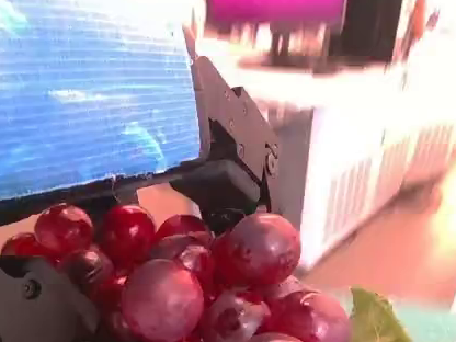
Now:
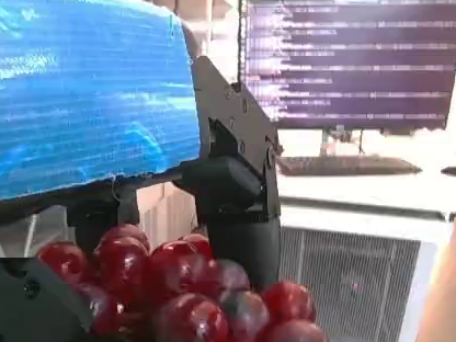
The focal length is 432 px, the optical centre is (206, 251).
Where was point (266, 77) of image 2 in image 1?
out of view
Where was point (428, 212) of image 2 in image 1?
out of view
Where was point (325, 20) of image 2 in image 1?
out of view
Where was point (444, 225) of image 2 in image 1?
out of view
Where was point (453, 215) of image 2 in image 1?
out of view
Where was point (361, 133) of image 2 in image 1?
out of view
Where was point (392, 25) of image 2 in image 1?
out of view
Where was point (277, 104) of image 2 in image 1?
out of view
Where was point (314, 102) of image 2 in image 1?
out of view
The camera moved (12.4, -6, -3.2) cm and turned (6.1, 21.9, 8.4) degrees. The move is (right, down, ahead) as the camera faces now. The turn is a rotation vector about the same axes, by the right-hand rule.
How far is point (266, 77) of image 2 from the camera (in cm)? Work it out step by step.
Match in image 1: out of view, so can't triangulate
Estimated depth ≈ 114.2 cm
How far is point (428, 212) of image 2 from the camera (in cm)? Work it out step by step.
Match in image 1: out of view, so can't triangulate
Estimated depth ≈ 107.2 cm
